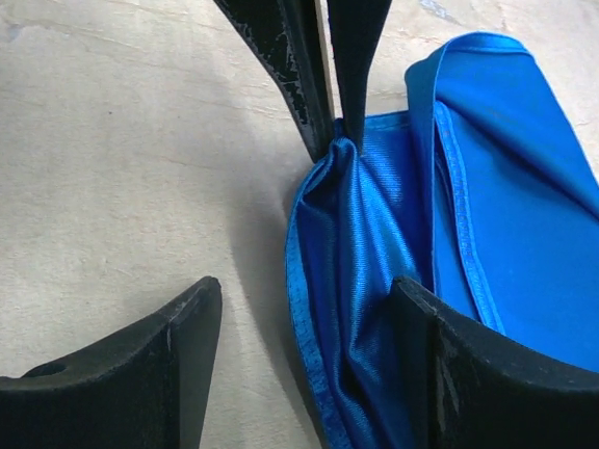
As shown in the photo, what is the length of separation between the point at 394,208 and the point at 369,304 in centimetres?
4.0

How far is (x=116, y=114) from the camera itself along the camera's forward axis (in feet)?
0.585

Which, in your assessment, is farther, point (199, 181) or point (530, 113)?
point (530, 113)

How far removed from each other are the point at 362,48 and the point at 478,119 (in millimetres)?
110

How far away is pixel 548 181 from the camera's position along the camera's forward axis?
194mm

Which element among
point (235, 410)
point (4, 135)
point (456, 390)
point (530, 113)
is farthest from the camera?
point (530, 113)

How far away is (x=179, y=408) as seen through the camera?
10.0 cm

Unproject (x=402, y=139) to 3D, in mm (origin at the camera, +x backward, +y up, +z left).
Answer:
(-182, 34, -42)

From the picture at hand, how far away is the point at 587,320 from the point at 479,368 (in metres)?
0.128

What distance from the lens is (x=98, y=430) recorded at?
64 millimetres

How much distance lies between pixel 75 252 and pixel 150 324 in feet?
0.219

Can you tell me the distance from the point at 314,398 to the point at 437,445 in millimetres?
55

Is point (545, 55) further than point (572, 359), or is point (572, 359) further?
point (545, 55)

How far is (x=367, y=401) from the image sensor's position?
0.457 ft

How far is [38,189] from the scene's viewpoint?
15.8 centimetres

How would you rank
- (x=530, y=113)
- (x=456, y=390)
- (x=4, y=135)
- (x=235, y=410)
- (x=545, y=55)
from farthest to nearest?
(x=545, y=55)
(x=530, y=113)
(x=4, y=135)
(x=235, y=410)
(x=456, y=390)

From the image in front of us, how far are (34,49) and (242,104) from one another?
0.084 metres

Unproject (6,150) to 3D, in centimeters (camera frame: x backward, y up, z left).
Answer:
(-16.1, 2.6, 10.3)

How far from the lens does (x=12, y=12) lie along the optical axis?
0.619 feet

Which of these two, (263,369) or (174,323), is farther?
(263,369)

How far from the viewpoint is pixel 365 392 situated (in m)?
0.138

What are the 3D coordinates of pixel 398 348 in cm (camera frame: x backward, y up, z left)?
(-13.7, -3.8, -3.1)

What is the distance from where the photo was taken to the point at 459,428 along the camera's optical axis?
81 mm
